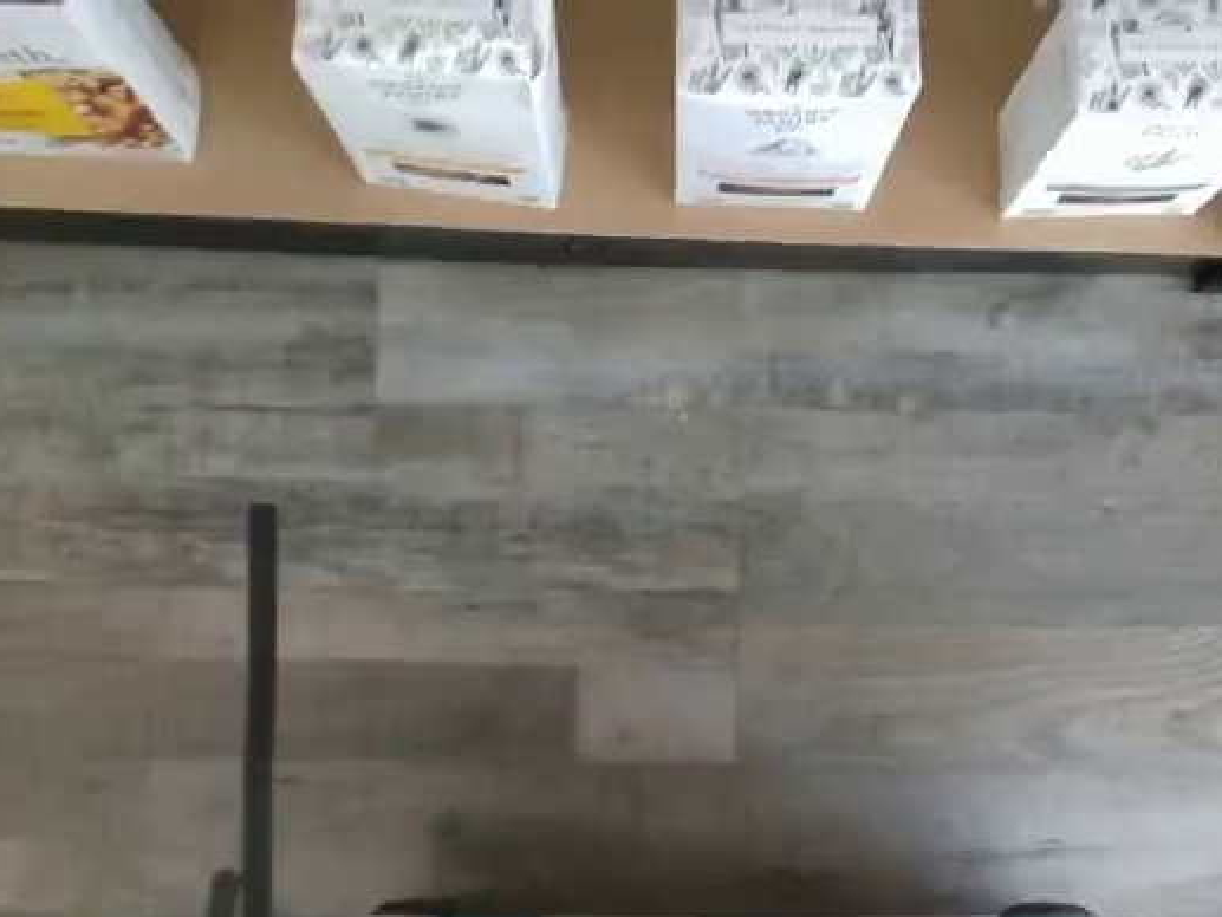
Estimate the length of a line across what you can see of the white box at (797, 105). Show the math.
True span ≈ 11.9 cm
Edges: (677, 105), (911, 105)
Span in pixels = 911 − 677 = 234 px
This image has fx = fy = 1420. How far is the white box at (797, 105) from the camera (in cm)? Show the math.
Depth = focal length × true span ÷ span in pixels = 1420 × 11.9 ÷ 234 = 72.2 cm
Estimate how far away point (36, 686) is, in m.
0.94
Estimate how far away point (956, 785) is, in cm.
94.3
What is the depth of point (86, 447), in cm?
95.1
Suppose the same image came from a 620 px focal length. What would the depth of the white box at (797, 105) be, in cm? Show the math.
Depth = focal length × true span ÷ span in pixels = 620 × 11.9 ÷ 234 = 31.5 cm
